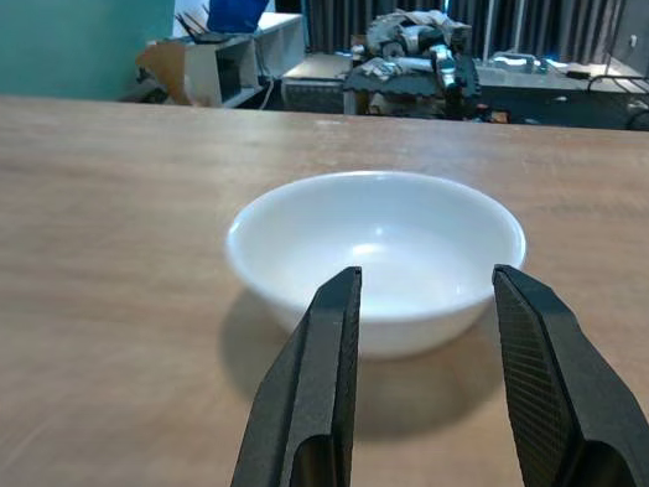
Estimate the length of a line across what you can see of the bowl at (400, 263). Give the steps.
Actual size ≈ 13.9 cm
Edges: (230, 263), (522, 263)
Size in pixels = 522 − 230 = 292 px
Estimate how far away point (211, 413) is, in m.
0.202
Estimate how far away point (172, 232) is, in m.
0.346
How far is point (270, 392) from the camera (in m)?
0.074
